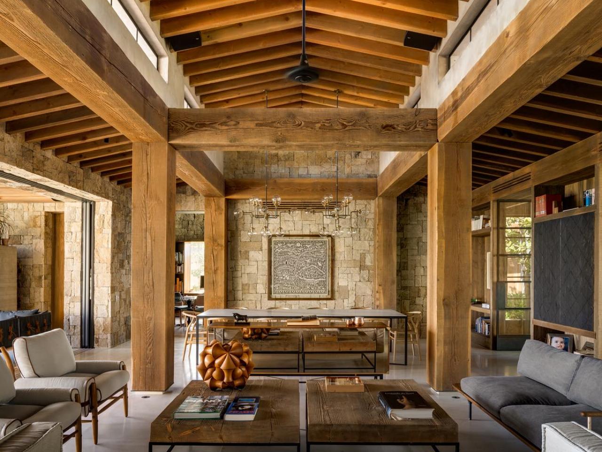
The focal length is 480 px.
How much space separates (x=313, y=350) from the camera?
17.7 feet

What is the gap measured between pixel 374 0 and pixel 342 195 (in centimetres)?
559

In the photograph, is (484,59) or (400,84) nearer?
(484,59)

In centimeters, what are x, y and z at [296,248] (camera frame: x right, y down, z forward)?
(-11, 48, 1027)

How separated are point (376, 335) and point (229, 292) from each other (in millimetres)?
4684

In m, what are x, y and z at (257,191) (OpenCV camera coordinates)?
(-0.88, -0.68, 9.62)

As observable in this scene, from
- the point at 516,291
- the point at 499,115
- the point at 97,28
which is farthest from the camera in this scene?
the point at 516,291

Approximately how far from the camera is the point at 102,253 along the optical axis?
27.8ft

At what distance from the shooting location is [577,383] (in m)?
3.68

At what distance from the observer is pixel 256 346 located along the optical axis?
5605 mm

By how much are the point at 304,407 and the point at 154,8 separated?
13.3 feet

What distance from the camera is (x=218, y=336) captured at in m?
6.77

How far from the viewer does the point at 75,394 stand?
137 inches

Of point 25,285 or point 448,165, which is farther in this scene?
point 25,285

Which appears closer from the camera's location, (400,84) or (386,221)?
(400,84)

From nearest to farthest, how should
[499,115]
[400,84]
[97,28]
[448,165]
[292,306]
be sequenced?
[97,28] → [499,115] → [448,165] → [400,84] → [292,306]

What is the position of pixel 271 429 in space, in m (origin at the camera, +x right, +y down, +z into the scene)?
(-0.18, 1.24, 2.93)

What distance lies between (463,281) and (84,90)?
13.4 feet

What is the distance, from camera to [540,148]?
646 centimetres

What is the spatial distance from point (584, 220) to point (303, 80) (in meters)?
3.75

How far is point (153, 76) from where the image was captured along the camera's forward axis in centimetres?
483

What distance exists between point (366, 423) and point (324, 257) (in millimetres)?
7288

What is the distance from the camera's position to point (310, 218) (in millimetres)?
10375
